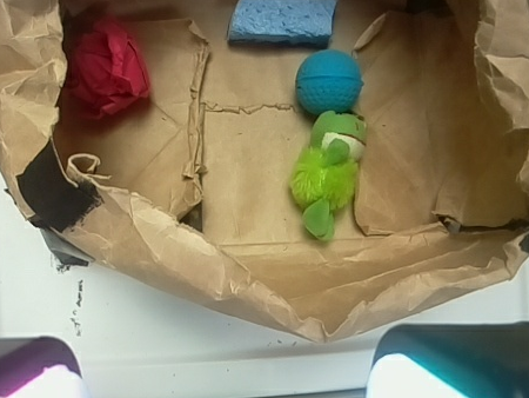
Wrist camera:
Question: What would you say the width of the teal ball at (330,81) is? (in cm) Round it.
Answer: About 4 cm

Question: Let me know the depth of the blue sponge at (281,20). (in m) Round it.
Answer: About 0.24 m

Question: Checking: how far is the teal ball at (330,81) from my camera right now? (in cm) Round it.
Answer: About 22 cm

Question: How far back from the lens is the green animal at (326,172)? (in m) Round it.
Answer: About 0.22 m

